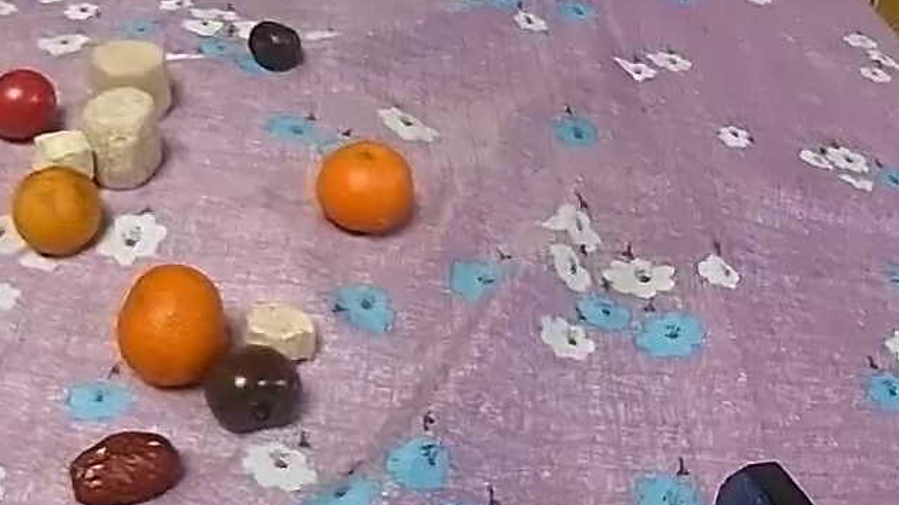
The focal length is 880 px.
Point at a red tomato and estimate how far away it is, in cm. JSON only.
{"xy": [20, 101], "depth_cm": 34.1}
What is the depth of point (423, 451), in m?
0.240
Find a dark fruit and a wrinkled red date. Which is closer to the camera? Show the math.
Dark fruit: at (249, 390), depth ~ 24.0 cm
Wrinkled red date: at (131, 467), depth ~ 21.8 cm
Depths: 21.8 < 24.0
Closer: wrinkled red date
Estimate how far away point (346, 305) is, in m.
0.291
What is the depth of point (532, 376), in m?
0.272
